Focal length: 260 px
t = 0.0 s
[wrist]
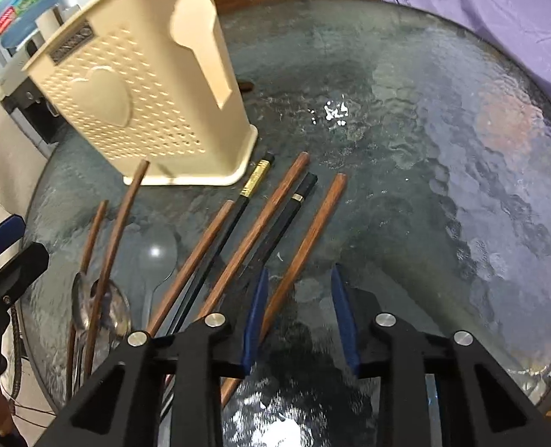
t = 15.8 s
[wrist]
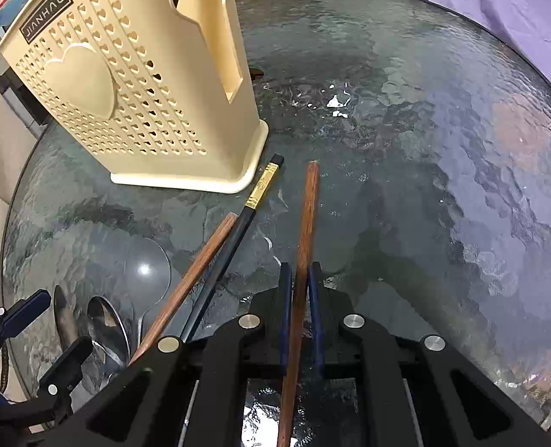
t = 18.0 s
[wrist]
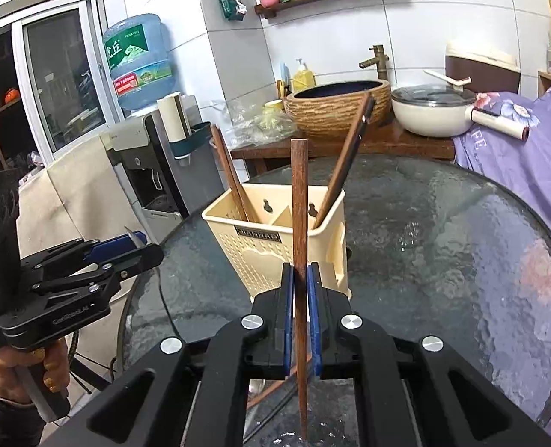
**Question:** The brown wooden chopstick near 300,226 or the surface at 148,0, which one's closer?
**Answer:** the brown wooden chopstick near 300,226

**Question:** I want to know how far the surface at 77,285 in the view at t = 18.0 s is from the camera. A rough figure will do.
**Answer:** around 0.13 m

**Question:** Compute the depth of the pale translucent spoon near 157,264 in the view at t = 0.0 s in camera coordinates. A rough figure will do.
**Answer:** around 0.19 m

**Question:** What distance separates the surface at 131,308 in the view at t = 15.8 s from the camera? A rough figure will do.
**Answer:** around 0.15 m

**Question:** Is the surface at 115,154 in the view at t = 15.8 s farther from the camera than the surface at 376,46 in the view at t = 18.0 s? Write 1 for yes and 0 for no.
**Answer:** 0

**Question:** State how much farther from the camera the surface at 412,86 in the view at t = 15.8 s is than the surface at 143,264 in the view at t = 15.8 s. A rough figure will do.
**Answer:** around 0.03 m

